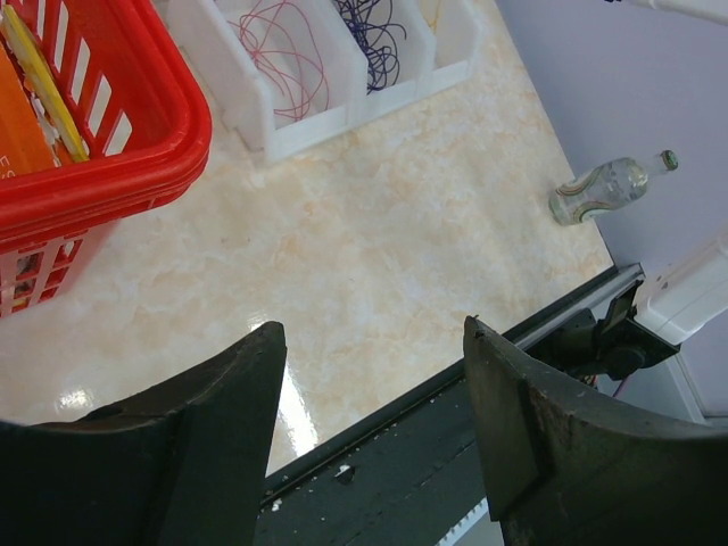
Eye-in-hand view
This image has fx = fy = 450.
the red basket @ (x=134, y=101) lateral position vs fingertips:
Left 83 mm
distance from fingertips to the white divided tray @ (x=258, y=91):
281 mm
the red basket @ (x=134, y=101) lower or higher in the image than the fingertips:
Higher
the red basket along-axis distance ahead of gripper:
61 mm
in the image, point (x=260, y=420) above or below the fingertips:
Below
